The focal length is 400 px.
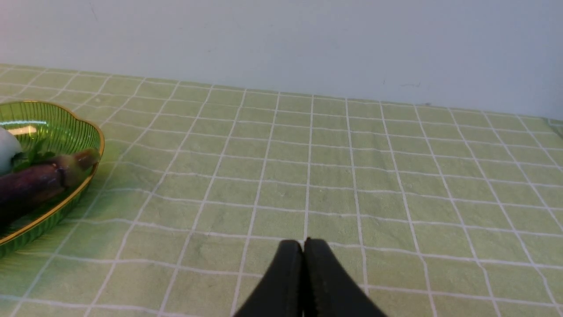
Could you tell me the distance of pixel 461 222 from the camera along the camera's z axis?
360 mm

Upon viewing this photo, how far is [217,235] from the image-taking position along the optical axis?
32.5 centimetres

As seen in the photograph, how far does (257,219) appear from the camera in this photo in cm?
34.4

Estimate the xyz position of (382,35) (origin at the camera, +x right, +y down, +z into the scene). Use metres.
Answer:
(0.115, -0.163, 0.498)

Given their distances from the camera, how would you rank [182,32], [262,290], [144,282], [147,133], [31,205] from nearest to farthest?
[262,290], [144,282], [31,205], [147,133], [182,32]

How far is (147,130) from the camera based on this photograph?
44.6 centimetres

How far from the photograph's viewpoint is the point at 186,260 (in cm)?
30.2

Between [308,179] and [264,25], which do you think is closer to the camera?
[308,179]

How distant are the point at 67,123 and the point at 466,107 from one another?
0.49 metres

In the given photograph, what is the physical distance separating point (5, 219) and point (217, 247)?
15.6 cm

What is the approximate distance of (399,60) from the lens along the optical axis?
516 mm

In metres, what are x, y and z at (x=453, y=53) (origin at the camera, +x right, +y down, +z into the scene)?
(0.206, -0.142, 0.505)

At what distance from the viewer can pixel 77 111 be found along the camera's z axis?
1.537ft

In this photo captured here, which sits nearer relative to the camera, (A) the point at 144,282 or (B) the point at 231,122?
(A) the point at 144,282

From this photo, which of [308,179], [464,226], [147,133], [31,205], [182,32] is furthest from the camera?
[182,32]

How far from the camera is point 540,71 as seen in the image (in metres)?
0.51

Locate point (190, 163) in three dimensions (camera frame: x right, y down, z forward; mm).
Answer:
(-101, -2, 404)

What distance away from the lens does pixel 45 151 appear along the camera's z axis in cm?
38.8

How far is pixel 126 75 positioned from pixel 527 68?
0.53m

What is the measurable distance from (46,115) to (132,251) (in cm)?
19.7

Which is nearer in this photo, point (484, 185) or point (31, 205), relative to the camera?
point (31, 205)

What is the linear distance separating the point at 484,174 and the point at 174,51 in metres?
0.41

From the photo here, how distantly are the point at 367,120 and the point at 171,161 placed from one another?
0.804 ft
